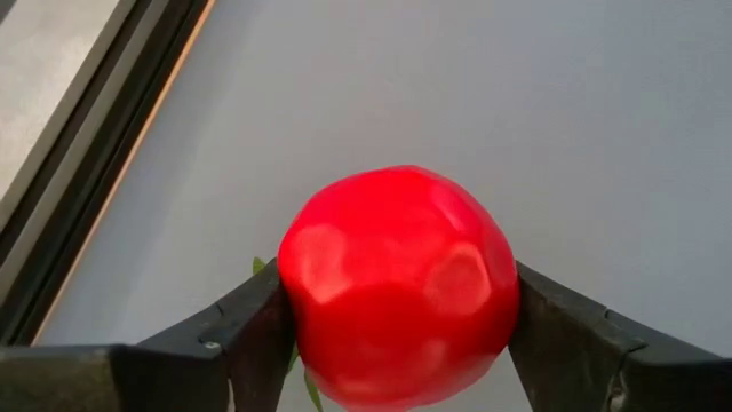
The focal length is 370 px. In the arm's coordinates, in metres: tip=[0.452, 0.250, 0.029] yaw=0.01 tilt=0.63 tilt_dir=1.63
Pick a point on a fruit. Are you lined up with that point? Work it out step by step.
Fruit: pixel (397, 264)
Going straight down, the gripper lands at: (403, 274)
Error right in the image ≈ -0.003 m
Error up in the image ≈ -0.001 m
Image right, in the arm's axes = (cos(yaw), sin(yaw)) = (cos(0.01), sin(0.01)) = (1.000, 0.010)
Image up, in the arm's axes = (-sin(yaw), cos(yaw)) = (-0.010, 1.000)
Move = error right × image right + error up × image up = -0.003 × (1.000, 0.010) + (-0.001) × (-0.010, 1.000) = (-0.003, -0.001) m
Target = tip + move = (0.452, 0.250) + (-0.003, -0.001) = (0.449, 0.249) m
Distance to move = √((-0.003)² + (-0.001)²) = 0.003 m
Lined up (within 0.02 m)? 0.003 < 0.02, so yes
